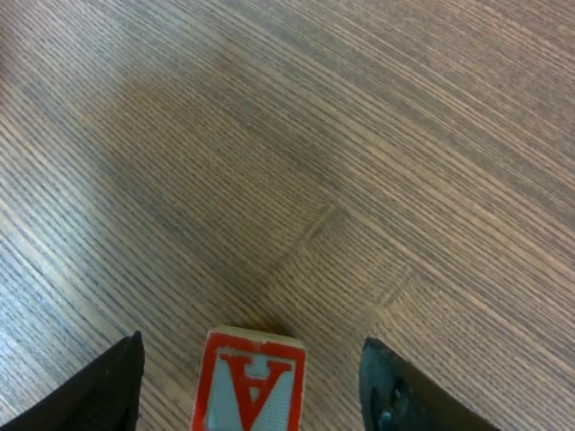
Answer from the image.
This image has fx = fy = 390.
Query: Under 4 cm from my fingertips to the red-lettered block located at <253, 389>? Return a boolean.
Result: True
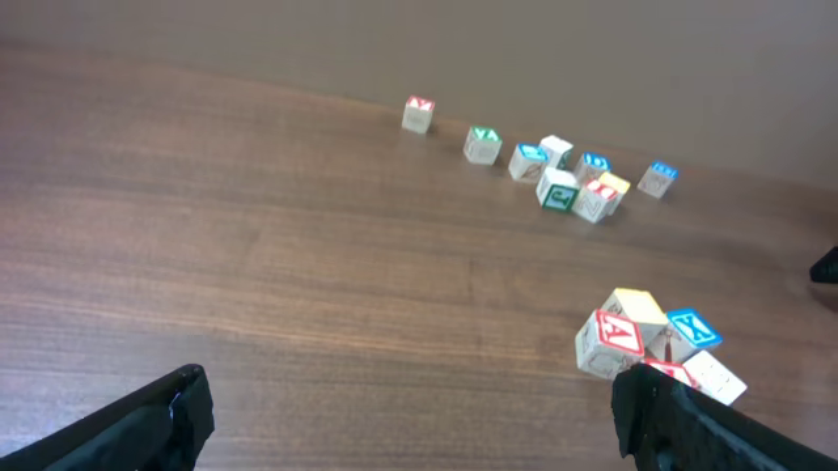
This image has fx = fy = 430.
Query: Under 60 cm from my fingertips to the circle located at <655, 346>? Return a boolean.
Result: True
